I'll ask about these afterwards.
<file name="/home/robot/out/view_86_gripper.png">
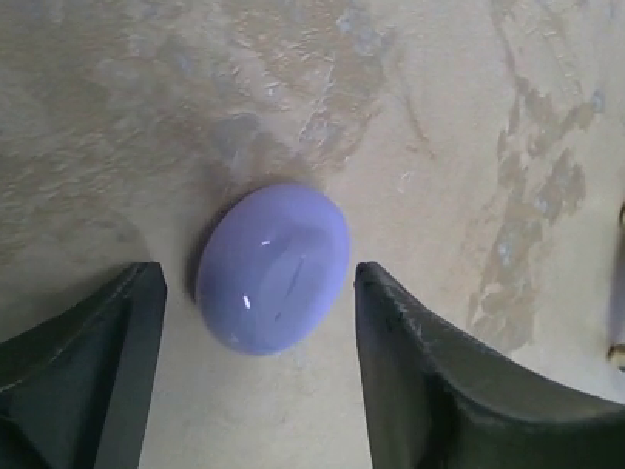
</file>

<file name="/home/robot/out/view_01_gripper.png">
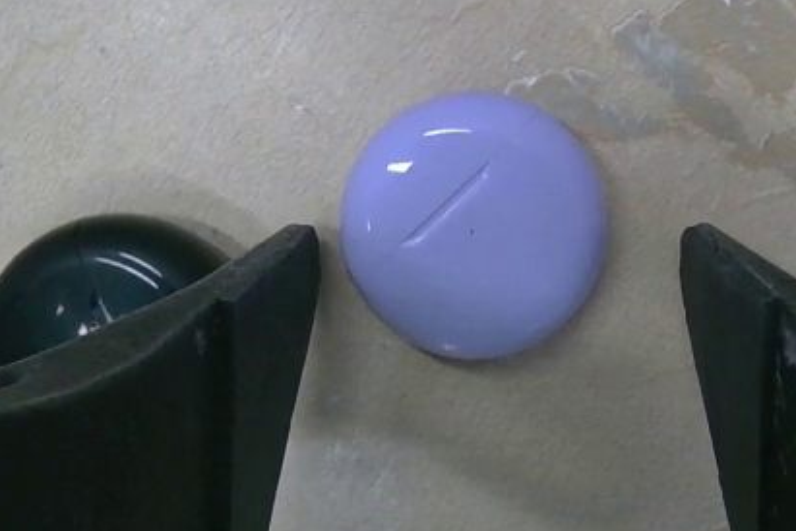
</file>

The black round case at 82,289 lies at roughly 13.4 cm from the camera.
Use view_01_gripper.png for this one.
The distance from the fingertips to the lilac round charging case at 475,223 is 1.4 cm.
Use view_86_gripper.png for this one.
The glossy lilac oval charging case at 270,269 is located 0.6 cm from the end effector's fingertips.
